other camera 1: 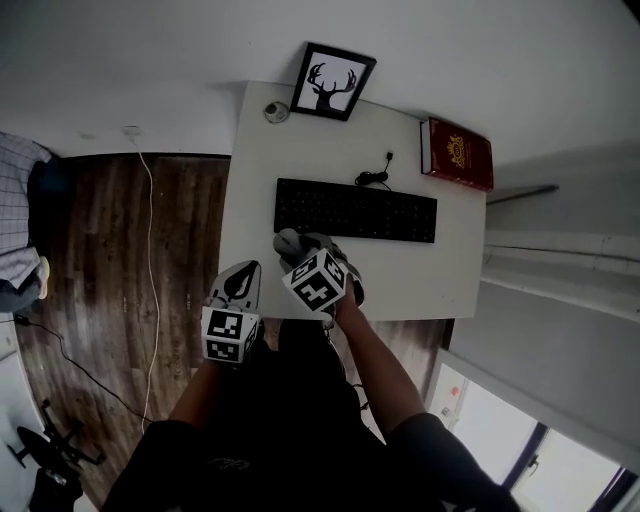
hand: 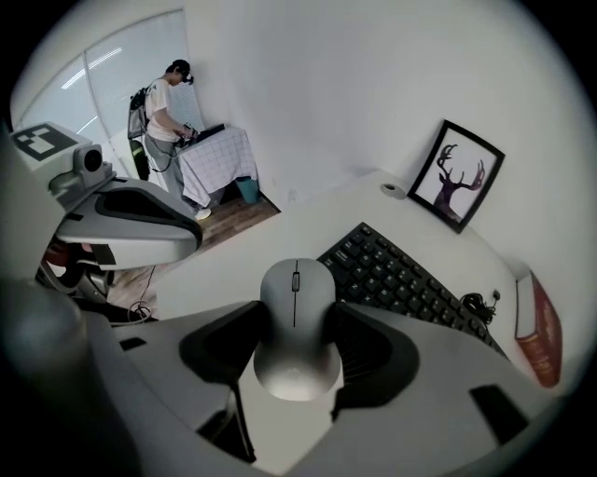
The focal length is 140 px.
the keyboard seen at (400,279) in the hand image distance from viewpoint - 14.4 cm
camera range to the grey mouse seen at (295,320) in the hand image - 8.8 cm
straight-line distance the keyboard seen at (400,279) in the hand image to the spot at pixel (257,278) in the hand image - 17.8 cm
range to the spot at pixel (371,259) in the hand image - 16.7 cm
